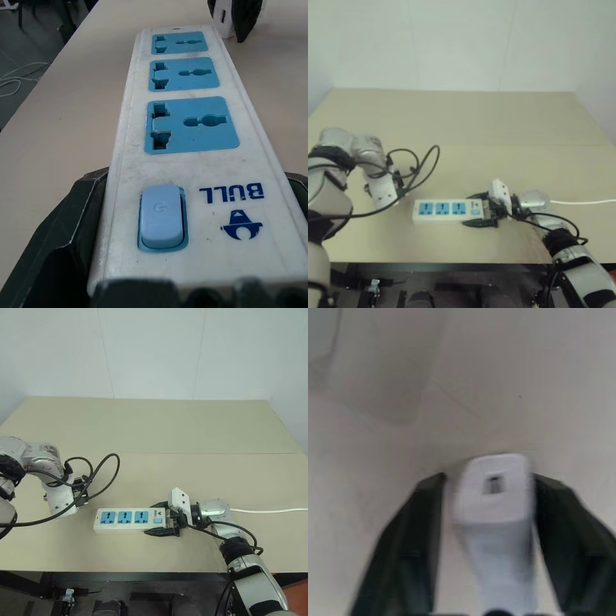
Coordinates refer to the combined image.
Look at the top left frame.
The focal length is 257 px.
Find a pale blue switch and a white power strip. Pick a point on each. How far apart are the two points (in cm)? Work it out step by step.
Pale blue switch: pixel (161, 215), depth ~ 6.4 cm
White power strip: pixel (187, 159), depth ~ 8.0 cm
Gap across the image ~ 1.6 cm
Depth gap = 8.0 - 6.4 = 1.6 cm
Total distance = sqrt(gap across the image**2 + depth gap**2) = sqrt(1.6**2 + 1.6**2) = 2.3 cm
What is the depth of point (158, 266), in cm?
6.0
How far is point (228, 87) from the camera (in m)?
0.112
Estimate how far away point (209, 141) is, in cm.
8.6
